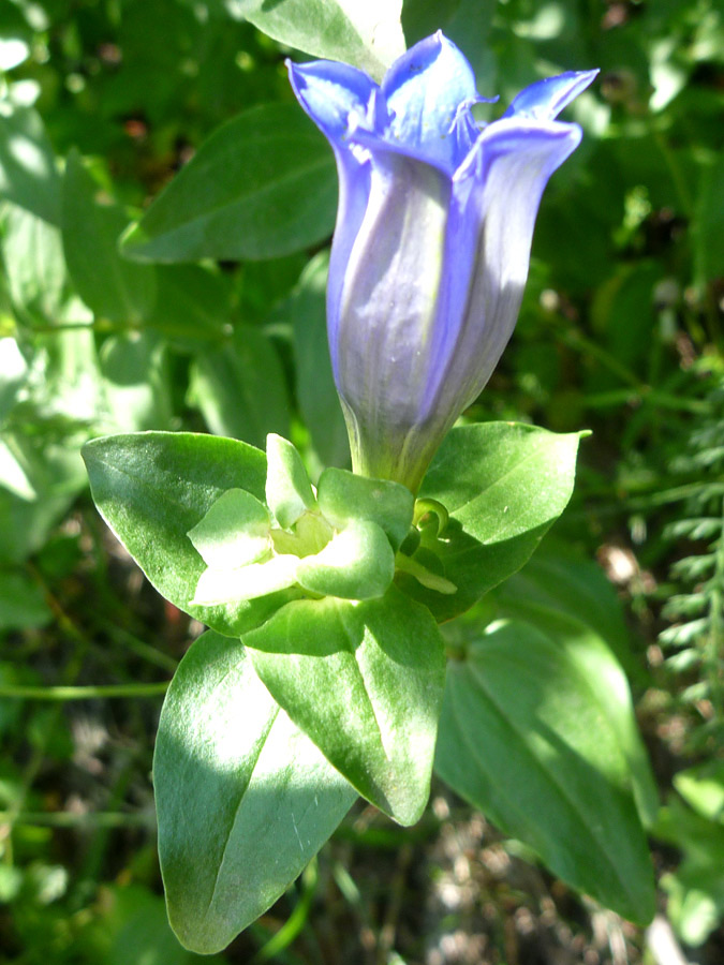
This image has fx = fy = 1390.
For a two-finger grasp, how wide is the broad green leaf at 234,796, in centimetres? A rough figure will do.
2
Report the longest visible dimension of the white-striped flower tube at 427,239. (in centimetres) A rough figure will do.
4
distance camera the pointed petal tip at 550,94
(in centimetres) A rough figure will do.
12
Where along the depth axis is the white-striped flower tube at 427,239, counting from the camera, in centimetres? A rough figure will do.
12
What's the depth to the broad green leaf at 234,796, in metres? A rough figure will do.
0.13
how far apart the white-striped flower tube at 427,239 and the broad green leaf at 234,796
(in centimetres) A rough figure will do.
6
